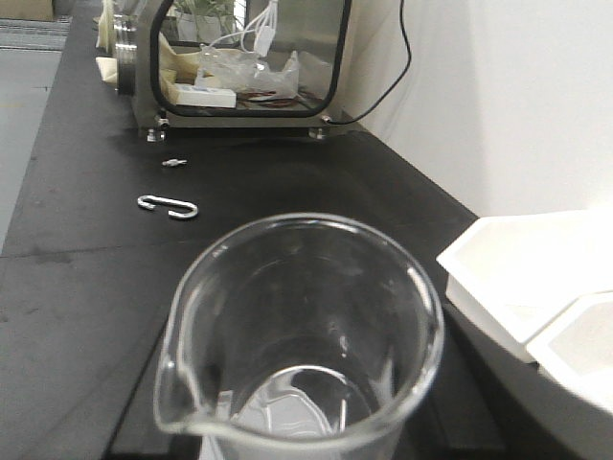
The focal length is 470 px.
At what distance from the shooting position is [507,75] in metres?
0.825

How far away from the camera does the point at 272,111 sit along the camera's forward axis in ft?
3.532

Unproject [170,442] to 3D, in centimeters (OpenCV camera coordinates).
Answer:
(-2.2, 3.6, 7.7)

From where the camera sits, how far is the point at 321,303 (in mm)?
126

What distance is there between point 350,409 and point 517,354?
1.582 feet

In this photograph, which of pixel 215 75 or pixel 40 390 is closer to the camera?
pixel 40 390

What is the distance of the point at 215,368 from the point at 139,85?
93.2 centimetres

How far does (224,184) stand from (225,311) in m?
0.779

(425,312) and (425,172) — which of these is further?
(425,172)

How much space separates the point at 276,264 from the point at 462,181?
0.889 m

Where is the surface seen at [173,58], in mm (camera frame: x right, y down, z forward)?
(-329, -388, 1176)

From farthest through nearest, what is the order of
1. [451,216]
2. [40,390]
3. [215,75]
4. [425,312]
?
[215,75] → [451,216] → [40,390] → [425,312]

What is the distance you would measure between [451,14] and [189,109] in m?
0.565

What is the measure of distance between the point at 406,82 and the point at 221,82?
43.2 centimetres

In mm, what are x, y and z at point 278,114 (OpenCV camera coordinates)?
(-67, -232, 1082)

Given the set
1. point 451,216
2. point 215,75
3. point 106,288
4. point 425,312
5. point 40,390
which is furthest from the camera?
point 215,75

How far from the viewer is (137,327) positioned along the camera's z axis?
1.769 ft

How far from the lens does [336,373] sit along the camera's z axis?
0.125m

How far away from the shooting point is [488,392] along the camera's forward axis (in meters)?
0.086

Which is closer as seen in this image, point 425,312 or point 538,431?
point 538,431

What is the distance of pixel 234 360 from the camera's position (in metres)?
0.118

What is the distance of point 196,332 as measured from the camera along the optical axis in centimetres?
10.6

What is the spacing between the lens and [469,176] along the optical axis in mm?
928
